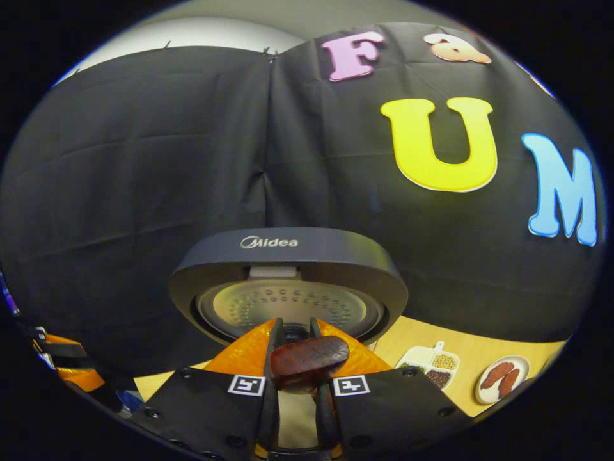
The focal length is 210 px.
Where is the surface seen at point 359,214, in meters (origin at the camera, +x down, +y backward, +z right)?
(-0.057, -0.639, 0.166)

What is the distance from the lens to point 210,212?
34.81 inches

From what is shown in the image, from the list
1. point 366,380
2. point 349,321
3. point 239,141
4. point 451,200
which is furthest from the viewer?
point 239,141

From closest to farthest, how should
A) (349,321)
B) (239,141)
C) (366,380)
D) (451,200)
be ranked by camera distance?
(366,380) → (349,321) → (451,200) → (239,141)

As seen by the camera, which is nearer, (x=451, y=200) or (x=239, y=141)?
(x=451, y=200)

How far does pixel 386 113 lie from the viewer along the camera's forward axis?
50.5 cm

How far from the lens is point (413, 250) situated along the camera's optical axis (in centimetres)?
53.4

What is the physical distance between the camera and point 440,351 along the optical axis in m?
0.341

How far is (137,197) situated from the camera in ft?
2.063

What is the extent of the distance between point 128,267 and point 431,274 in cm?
113.8

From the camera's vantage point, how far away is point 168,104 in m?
0.634

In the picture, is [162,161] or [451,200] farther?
[162,161]

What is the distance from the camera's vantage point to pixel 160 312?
73.0 centimetres

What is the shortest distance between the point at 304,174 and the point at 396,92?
499mm

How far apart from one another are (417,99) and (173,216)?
3.429ft

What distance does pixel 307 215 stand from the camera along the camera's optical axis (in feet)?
2.594

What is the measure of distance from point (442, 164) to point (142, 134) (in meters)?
1.127

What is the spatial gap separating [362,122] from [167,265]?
39.88 inches

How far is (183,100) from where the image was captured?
2.242 feet

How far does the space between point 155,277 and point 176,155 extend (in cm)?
63.5

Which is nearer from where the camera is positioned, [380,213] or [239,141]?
[380,213]

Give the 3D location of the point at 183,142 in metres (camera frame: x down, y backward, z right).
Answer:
(-0.467, -0.737, -0.563)

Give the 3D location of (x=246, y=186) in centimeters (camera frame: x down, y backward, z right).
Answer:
(-23.6, -90.4, -27.8)
